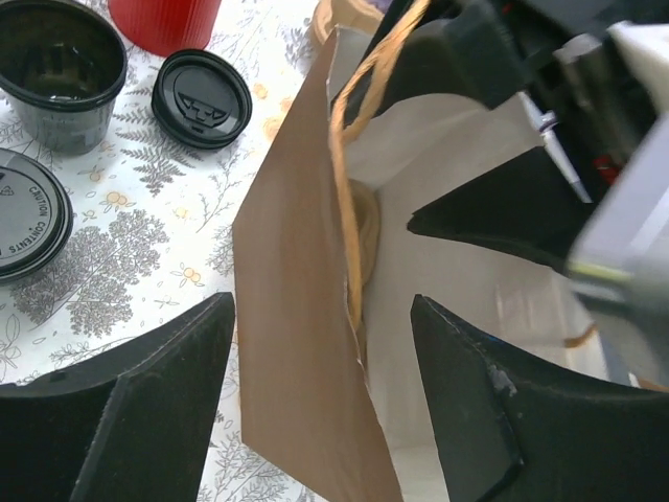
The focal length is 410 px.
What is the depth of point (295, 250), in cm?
22.3
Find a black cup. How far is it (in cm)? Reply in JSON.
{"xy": [64, 60], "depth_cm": 33.8}
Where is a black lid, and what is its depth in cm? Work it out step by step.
Location: (201, 101)
Edges: (157, 78), (246, 123)
Size in the image = √((246 - 157)² + (123 - 78)²) = 100 px
Physical size ≈ 9.1 cm
Distance from the camera = focal length × physical size / size in the image = 410 × 9.1 / 100 = 37.3 cm
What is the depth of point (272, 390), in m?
0.275
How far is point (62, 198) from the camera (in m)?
0.268
